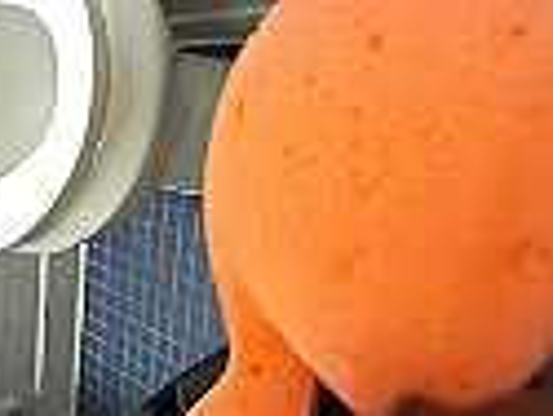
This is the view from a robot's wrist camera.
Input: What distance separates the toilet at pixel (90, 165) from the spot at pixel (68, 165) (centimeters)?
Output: 1.9
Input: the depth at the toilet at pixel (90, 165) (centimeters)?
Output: 37.8
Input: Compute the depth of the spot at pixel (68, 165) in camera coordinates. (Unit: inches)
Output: 14.5
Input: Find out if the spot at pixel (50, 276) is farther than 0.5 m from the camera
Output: Yes.
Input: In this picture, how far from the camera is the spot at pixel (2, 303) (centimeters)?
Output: 98.6
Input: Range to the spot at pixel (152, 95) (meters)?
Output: 0.360
